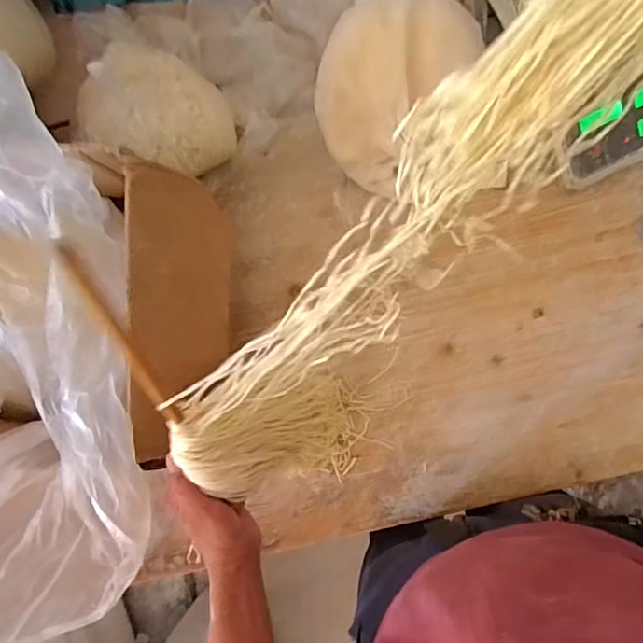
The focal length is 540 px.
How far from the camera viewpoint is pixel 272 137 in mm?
752

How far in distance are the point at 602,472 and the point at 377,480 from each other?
1.044 ft

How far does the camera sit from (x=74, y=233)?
534mm

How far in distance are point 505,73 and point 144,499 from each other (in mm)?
489

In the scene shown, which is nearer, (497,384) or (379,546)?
(497,384)

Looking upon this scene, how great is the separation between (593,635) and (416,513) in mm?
455

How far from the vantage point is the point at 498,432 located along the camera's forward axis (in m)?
0.714

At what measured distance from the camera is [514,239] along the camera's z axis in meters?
0.723

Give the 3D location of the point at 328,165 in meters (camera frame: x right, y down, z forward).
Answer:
(0.015, -0.204, 0.751)

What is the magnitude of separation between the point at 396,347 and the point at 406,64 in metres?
0.348

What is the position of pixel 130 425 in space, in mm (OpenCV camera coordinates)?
(-184, 105, 553)

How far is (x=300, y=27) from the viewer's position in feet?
2.405

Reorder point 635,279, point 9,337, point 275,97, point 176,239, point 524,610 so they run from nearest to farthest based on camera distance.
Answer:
point 524,610, point 9,337, point 176,239, point 635,279, point 275,97

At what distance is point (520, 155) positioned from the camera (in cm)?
33.8

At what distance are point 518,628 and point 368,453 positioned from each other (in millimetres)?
440

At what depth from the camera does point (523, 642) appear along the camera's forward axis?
29.0 centimetres

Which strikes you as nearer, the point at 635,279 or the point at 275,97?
the point at 635,279

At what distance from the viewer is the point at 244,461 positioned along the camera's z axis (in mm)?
538

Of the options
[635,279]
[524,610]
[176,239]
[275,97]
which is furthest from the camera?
[275,97]

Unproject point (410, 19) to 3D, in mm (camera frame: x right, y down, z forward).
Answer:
(109, -348, 659)

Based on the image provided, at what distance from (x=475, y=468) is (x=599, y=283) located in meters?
0.308

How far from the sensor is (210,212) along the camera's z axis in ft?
2.146
